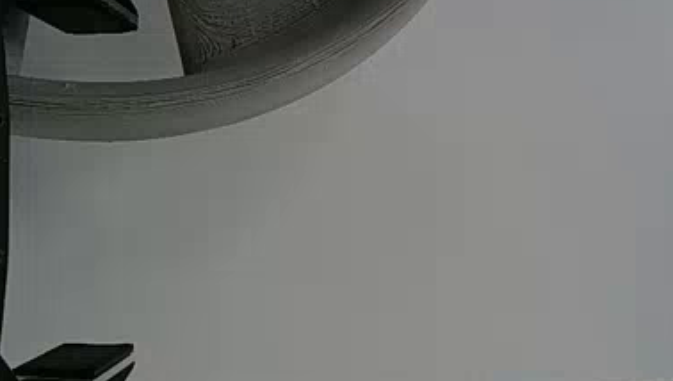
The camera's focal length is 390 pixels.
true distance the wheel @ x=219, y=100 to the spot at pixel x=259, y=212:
0.119 metres
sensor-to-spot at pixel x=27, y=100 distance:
0.093 metres
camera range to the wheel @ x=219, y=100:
0.102 metres
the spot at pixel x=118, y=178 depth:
0.201 metres
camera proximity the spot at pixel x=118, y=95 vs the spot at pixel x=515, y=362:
The spot at pixel x=118, y=95
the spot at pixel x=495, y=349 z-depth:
0.243 metres
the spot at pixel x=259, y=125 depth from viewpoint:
0.212 metres
